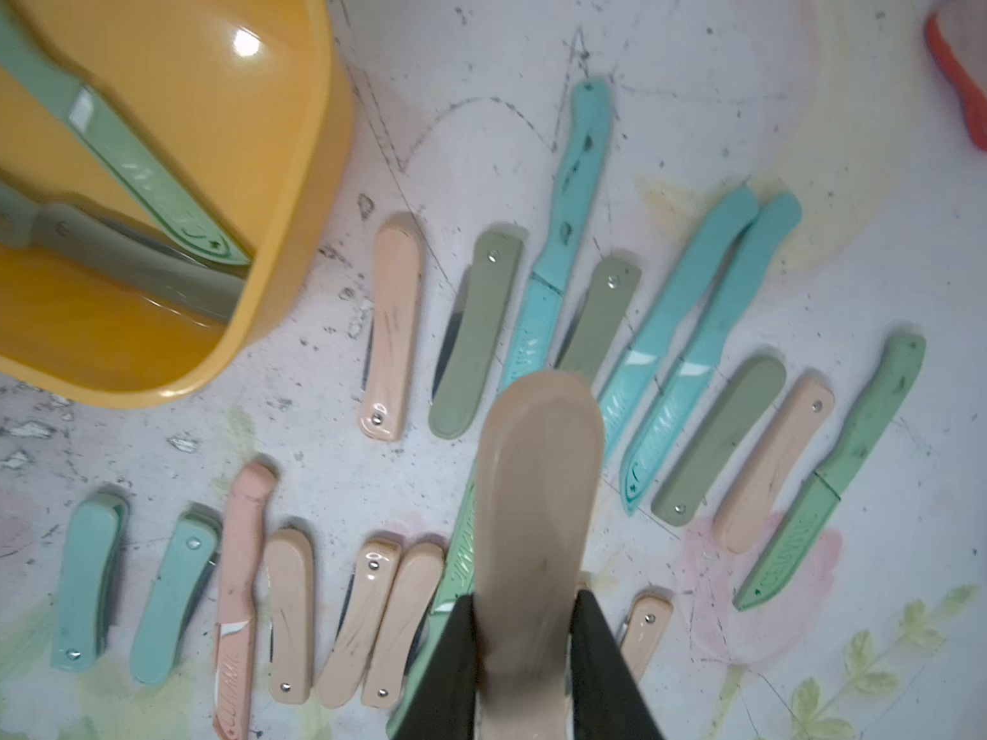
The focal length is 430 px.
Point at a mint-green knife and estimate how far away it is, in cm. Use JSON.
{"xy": [877, 405], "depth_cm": 22.9}
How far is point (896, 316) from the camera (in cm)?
23.0
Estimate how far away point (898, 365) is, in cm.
22.6
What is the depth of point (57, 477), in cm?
21.8
